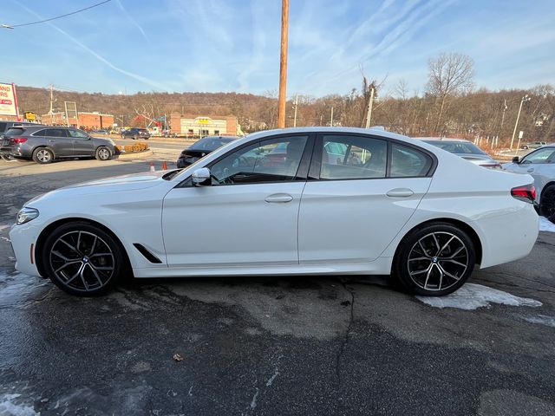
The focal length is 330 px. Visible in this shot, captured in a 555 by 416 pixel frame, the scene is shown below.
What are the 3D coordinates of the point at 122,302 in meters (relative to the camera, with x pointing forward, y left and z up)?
(3.15, 1.49, -0.91)

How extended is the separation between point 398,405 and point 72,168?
14.4 m

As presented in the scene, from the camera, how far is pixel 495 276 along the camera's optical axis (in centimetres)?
386

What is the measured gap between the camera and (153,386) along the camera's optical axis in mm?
2129

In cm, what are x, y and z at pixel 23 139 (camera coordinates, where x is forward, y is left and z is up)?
(1388, 1078, 289)

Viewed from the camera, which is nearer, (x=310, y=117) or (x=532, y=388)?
(x=532, y=388)

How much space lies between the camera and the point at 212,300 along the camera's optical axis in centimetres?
320

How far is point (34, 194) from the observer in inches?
321

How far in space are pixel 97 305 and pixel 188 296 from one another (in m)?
0.83

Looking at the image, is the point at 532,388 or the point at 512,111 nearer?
the point at 532,388

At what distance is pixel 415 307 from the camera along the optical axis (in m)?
3.13

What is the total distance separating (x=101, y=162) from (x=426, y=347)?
16.5m

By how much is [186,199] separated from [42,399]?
1713 millimetres

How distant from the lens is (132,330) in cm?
271

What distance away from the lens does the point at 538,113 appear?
68500mm

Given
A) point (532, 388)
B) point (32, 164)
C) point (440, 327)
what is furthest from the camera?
point (32, 164)

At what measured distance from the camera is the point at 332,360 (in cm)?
238

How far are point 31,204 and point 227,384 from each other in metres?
2.57

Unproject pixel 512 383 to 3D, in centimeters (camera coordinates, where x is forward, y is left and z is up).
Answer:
(218, -157, -117)

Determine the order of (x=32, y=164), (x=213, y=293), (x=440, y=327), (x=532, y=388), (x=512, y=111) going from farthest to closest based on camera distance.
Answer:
(x=512, y=111), (x=32, y=164), (x=213, y=293), (x=440, y=327), (x=532, y=388)

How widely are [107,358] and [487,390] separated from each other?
2613 mm

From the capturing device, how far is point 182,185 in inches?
120

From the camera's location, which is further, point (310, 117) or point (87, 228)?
point (310, 117)
